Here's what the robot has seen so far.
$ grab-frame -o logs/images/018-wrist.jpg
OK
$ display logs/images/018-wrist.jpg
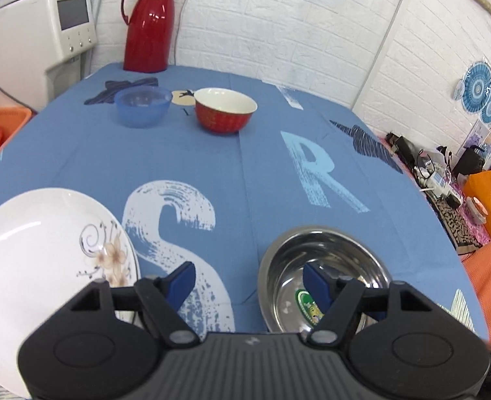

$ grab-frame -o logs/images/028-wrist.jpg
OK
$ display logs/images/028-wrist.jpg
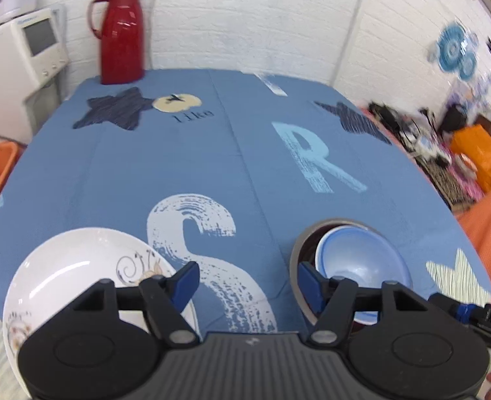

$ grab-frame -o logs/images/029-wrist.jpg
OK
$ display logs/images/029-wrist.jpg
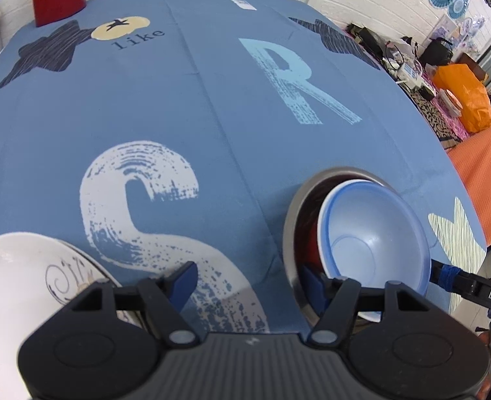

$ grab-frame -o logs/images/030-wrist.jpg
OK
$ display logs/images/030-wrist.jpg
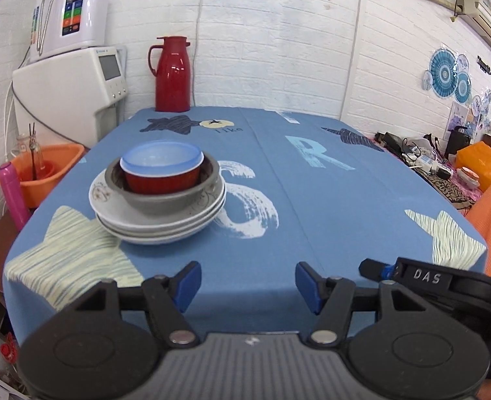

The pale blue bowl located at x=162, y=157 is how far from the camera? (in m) 0.303
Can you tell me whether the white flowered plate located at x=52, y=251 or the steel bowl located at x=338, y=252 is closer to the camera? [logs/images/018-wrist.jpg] white flowered plate
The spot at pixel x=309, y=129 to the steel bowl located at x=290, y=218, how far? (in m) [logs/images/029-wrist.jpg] 0.156
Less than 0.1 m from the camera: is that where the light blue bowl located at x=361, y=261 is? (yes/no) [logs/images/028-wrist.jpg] no
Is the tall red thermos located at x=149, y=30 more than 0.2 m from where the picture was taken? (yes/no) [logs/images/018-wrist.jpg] yes
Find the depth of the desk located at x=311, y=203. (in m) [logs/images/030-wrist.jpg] 0.382
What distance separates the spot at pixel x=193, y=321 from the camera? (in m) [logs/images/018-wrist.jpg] 0.182
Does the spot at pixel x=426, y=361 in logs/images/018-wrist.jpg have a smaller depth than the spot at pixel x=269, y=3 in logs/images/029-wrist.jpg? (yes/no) yes
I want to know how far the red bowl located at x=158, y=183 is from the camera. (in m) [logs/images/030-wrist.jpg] 0.253
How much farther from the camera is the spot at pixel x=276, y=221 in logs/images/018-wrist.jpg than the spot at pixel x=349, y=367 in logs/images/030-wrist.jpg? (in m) 0.245
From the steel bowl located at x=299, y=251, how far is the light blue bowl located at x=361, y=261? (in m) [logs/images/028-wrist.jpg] 0.078
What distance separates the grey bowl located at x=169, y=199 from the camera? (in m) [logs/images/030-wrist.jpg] 0.246
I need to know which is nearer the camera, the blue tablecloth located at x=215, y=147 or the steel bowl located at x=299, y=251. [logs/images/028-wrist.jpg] steel bowl
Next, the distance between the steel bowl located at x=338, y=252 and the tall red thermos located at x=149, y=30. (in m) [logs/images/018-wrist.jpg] 0.681
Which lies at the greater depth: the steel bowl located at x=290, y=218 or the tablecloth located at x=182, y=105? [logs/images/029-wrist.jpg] tablecloth
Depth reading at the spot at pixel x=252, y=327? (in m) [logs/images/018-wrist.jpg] 0.190
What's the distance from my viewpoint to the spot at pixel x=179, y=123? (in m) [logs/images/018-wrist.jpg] 0.398
